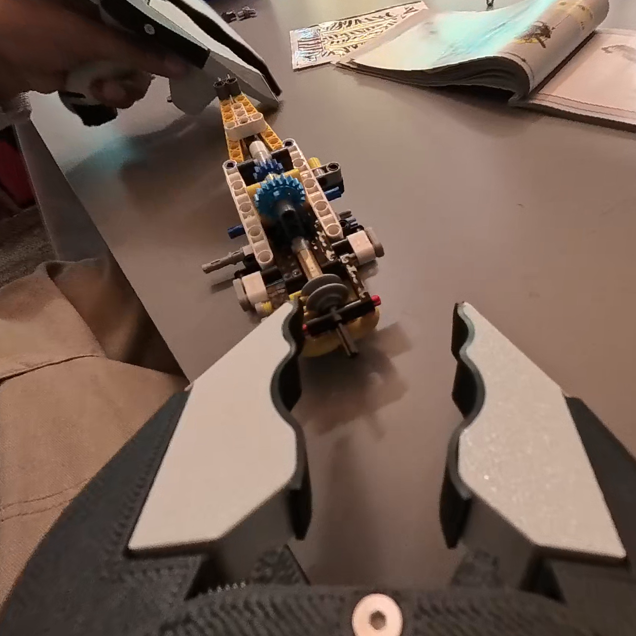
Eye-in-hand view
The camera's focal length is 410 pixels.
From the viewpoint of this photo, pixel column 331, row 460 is 16 centimetres away.
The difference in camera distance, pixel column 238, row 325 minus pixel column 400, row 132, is -8 centimetres.
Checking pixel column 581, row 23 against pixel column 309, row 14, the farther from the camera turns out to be pixel column 309, row 14.
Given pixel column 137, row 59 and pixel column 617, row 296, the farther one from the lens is pixel column 137, row 59.
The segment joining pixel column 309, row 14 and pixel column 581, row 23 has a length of 31 centimetres.
